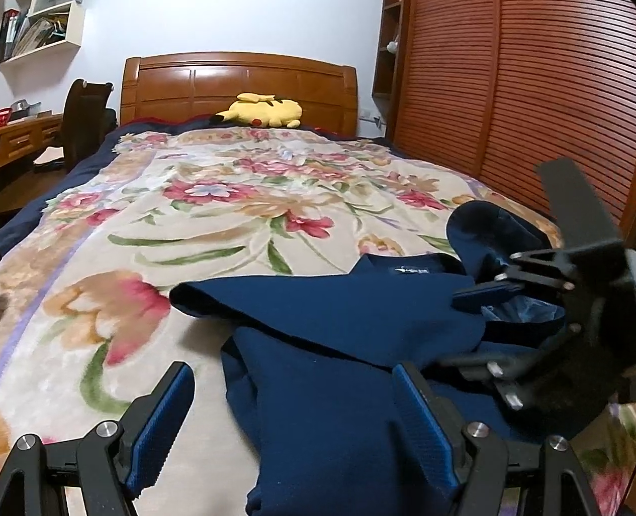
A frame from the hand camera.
1. Locate a wooden headboard and estimate the distance from the camera (cm).
(240, 82), 158.2 cm
2. What is the Euclidean distance between point (217, 233) and point (246, 145)?
The direct distance between point (217, 233) and point (246, 145) works out to 94.0 cm.
3. Give a pixel on a large navy blue hooded garment, and its distance along the optical axis in cm.
(340, 323), 18.4 cm
4. Does this frame include the flowered bedspread? Reply YES or NO.
YES
